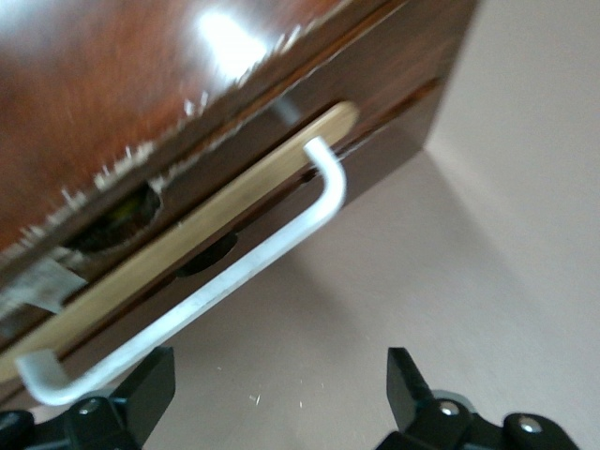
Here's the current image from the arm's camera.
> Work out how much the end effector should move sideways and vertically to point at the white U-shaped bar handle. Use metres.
Left: 0.100 meters / down: 0.003 meters
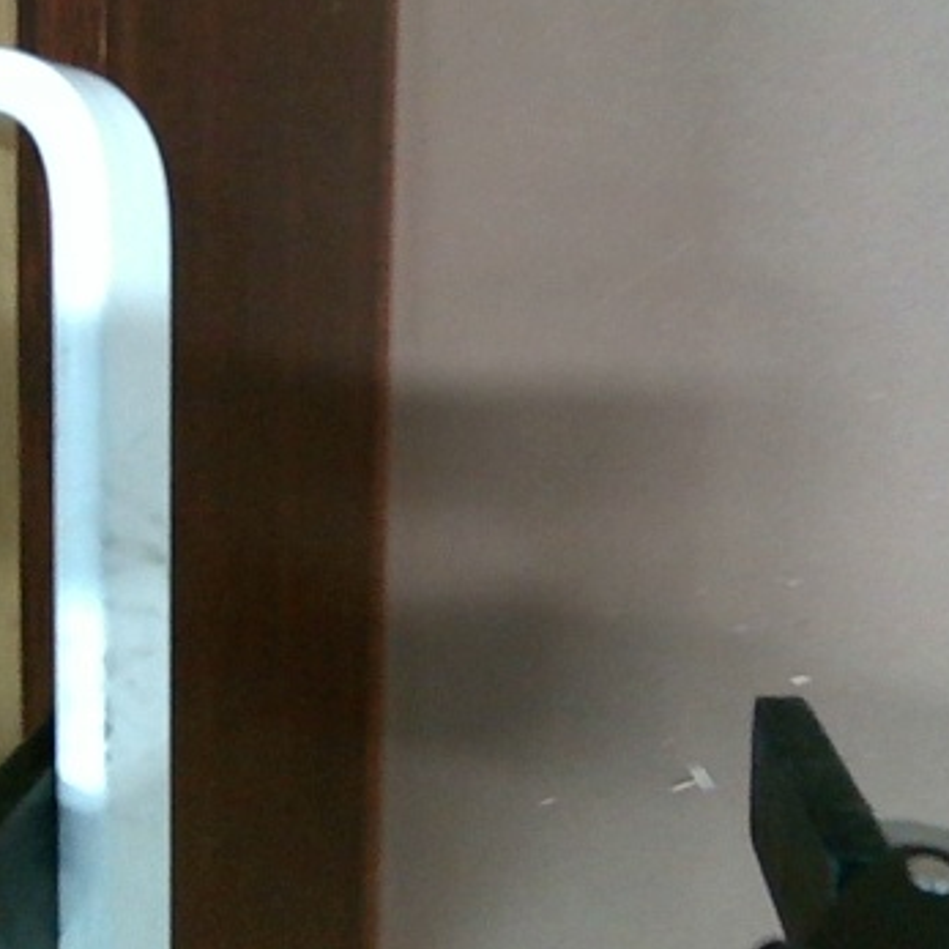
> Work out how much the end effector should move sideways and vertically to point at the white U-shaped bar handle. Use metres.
Left: 0.035 meters / up: 0.090 meters
